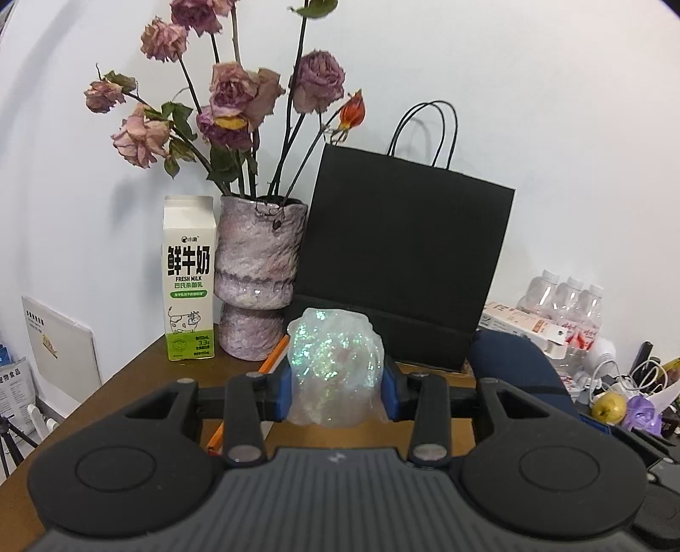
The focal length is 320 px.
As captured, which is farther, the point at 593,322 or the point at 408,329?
the point at 593,322

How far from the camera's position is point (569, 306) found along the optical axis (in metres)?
0.479

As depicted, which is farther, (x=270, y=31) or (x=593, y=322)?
(x=593, y=322)

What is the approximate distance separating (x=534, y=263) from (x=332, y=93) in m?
0.438

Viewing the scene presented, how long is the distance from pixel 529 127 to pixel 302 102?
15.42 inches

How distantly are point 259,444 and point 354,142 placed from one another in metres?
0.484

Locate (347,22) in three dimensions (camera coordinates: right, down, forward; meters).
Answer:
(0.016, -0.442, 0.405)

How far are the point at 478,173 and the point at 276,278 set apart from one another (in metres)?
0.358

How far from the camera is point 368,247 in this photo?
0.402 m

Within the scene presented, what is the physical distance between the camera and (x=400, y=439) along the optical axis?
0.365 m

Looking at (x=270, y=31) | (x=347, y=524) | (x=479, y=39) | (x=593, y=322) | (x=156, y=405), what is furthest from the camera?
(x=593, y=322)

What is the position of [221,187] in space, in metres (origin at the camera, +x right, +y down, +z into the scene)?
(-0.160, -0.131, 0.400)

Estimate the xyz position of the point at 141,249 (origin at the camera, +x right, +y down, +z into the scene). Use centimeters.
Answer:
(-40.7, -6.9, 56.5)

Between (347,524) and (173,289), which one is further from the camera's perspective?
(173,289)

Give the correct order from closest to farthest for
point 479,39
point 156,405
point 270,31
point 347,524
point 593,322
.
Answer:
point 347,524 < point 156,405 < point 479,39 < point 270,31 < point 593,322

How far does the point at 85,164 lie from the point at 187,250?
1.563 feet

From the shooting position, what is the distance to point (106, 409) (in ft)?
0.943

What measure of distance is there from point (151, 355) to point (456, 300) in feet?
1.474

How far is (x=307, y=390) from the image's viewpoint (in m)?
0.126

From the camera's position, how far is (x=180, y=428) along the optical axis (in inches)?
2.62

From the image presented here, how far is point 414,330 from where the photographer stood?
41.9 cm

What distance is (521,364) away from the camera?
0.168 m

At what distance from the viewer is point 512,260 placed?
0.492 meters
